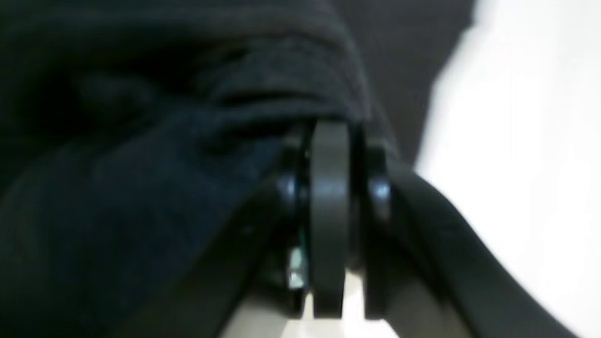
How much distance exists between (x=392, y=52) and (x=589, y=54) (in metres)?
0.11

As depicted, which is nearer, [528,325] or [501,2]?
[528,325]

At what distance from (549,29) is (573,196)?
3.63 inches

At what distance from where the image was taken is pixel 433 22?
0.23m

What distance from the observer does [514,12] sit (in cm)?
24.3

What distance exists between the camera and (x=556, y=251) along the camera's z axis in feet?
0.72

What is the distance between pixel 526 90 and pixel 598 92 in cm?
4.0

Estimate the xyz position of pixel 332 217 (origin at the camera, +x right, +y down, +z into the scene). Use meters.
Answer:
(0.007, 0.010, 0.095)

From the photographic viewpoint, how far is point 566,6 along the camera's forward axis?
24.3 cm

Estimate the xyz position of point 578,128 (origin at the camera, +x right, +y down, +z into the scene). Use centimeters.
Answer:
(14.7, -2.2, 23.0)

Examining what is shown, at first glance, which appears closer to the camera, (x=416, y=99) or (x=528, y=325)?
(x=528, y=325)

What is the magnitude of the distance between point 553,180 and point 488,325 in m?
0.20

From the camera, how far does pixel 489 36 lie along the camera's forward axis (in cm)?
24.0

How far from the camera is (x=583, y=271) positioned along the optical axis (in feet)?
0.71

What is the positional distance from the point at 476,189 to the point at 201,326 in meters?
0.19

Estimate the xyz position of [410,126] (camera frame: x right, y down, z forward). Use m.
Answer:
(0.055, -0.021, 0.223)

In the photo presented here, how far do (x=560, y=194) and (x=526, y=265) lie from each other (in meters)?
0.04

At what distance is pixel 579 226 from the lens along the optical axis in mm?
220

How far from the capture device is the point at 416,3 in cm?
22.7

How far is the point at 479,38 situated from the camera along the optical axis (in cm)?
24.0
